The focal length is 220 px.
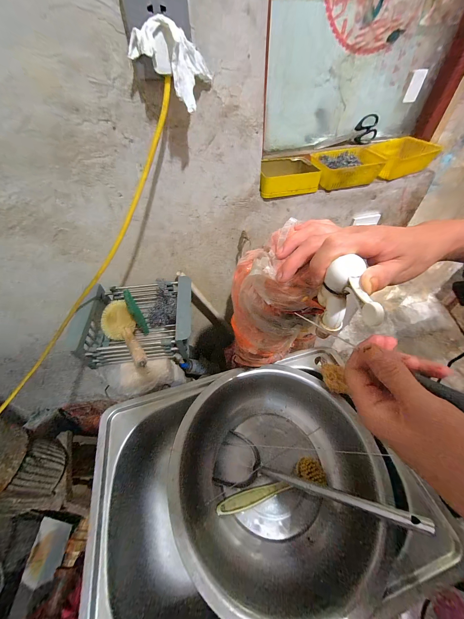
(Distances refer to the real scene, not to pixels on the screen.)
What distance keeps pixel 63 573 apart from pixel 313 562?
2.194ft

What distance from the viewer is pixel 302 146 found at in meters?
0.590

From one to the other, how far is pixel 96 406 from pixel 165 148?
3.518 ft

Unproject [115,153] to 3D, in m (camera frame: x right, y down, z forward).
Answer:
(-0.216, -0.289, 0.400)

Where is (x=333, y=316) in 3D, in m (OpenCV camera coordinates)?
(0.100, 0.007, 0.213)

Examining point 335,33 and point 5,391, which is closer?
point 335,33

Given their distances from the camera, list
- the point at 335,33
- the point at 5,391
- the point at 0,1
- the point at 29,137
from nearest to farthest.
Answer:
the point at 0,1, the point at 29,137, the point at 335,33, the point at 5,391

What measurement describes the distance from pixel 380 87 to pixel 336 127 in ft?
0.397

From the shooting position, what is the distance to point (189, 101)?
1.109ft

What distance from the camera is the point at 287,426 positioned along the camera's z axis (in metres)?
0.498

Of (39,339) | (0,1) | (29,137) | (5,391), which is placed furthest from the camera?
(5,391)

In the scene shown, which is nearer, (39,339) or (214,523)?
(214,523)

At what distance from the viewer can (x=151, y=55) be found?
0.988 feet

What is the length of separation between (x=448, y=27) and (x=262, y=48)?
1.675 feet

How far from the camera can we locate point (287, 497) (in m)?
0.422

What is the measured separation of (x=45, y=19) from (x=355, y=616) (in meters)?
0.857

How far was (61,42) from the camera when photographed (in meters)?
0.302

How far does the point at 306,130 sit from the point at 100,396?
1278 millimetres

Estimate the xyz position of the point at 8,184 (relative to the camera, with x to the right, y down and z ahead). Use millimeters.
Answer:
(-412, -230, 397)

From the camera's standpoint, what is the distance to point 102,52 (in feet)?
1.039

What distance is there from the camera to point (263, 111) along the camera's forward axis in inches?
16.11

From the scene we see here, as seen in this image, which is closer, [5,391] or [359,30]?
[359,30]

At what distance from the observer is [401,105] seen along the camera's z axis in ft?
1.878
